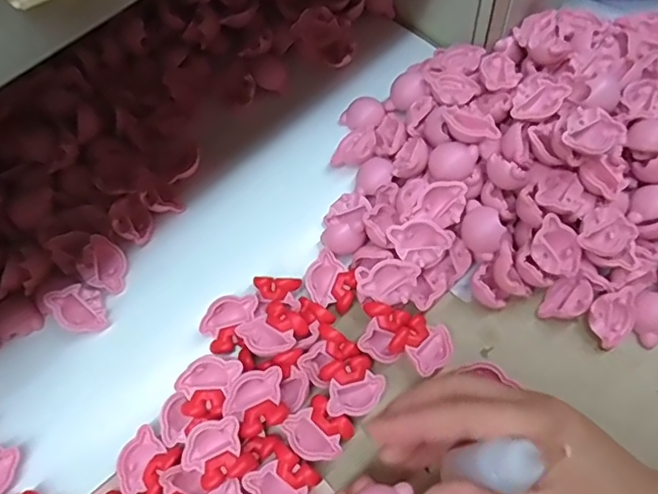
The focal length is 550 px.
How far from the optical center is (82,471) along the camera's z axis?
327 millimetres

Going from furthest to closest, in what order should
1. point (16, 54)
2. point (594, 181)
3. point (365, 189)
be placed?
point (365, 189)
point (594, 181)
point (16, 54)

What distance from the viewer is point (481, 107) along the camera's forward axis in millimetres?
369

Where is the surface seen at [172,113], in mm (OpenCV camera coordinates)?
(-117, -99, 410)

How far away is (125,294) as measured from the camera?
14.30 inches

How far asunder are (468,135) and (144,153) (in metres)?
0.223

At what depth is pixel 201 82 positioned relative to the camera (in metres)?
0.428

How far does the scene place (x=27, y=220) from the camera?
367 mm

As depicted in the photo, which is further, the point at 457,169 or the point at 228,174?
the point at 228,174

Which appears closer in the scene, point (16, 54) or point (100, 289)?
point (16, 54)

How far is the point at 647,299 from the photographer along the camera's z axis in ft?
1.107

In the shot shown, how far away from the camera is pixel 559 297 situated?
0.342 metres

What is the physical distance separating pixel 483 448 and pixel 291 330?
13.1cm

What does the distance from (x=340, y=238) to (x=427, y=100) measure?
11.5 cm

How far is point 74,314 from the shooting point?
13.49 inches

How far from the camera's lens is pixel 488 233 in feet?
1.104

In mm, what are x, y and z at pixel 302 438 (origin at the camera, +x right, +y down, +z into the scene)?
(-15, 110, 316)

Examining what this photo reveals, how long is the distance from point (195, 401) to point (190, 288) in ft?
0.276

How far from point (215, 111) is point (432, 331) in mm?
226

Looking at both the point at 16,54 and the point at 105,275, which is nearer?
the point at 16,54

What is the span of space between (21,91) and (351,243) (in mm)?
261

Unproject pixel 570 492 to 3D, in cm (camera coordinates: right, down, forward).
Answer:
(10.3, 10.5, 23.5)

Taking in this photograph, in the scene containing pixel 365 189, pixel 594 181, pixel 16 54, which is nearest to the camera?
pixel 16 54
